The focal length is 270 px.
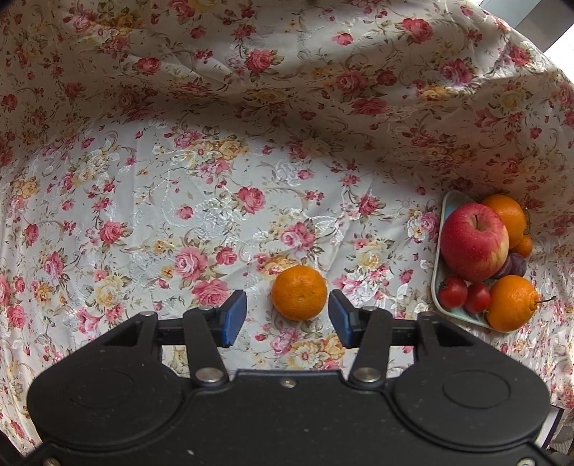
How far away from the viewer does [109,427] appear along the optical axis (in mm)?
35

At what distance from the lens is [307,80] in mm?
197

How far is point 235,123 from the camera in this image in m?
0.257

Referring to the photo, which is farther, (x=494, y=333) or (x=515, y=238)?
(x=494, y=333)

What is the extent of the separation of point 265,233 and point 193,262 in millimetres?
67

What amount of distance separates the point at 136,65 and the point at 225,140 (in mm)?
122

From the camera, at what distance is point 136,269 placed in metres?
0.203

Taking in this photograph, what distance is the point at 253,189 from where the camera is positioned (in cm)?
24.0

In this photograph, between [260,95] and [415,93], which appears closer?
[415,93]

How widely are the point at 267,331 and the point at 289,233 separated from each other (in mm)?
86

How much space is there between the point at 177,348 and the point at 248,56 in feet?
0.822

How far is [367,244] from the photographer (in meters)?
0.248

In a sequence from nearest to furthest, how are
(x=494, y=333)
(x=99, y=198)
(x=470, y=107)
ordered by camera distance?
1. (x=470, y=107)
2. (x=99, y=198)
3. (x=494, y=333)

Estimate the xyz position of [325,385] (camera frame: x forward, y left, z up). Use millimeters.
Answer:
(57, -9, -37)

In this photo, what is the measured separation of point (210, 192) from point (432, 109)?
0.216m

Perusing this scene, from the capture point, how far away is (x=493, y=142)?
20.0 centimetres

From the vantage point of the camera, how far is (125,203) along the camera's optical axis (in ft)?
0.706

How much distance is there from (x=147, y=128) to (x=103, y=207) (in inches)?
3.71

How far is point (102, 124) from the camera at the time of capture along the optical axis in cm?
23.1

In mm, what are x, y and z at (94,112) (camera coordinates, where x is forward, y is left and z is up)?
(231, 233, 144)

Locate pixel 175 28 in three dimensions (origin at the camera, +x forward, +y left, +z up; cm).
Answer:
(17.1, 10.2, 18.4)

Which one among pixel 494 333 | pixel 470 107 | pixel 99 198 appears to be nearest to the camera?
pixel 470 107
